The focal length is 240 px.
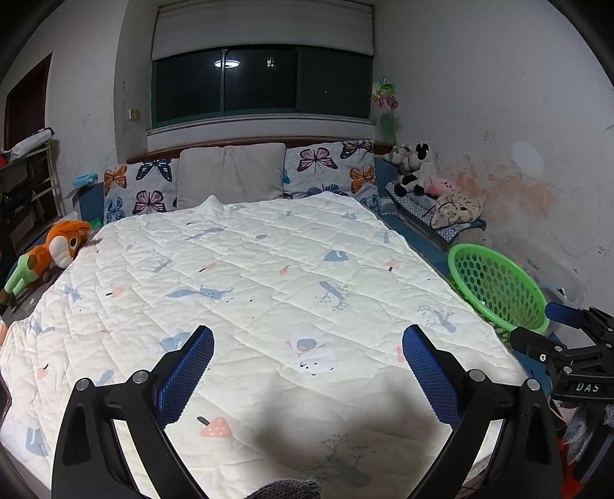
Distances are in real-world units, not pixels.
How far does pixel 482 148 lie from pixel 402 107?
2.711ft

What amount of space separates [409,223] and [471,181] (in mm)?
474

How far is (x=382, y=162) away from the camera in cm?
138.9

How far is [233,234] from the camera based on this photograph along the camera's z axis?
46.6 centimetres

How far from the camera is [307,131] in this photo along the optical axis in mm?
1838

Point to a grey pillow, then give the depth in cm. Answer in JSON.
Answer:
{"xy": [230, 173], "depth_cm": 111.1}

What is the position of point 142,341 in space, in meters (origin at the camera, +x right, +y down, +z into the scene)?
(-0.203, 0.099, 0.230)

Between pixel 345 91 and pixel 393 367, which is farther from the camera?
pixel 345 91

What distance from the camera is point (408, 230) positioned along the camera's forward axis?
1257mm

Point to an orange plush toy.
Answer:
(58, 250)

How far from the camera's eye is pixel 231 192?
1121 millimetres

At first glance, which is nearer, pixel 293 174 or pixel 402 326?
pixel 402 326

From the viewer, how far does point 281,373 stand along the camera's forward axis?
21.7cm

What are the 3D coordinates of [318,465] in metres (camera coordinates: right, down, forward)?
(0.010, 0.163, 0.137)

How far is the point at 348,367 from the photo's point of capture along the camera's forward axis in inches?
8.80

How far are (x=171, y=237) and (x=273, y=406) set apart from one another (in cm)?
42.3

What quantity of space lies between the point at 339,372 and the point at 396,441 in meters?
0.093

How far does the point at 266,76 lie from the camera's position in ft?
5.205

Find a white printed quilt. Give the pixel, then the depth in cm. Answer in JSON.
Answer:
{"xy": [250, 276], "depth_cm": 35.1}

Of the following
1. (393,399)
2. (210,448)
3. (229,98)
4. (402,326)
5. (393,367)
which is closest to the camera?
(210,448)
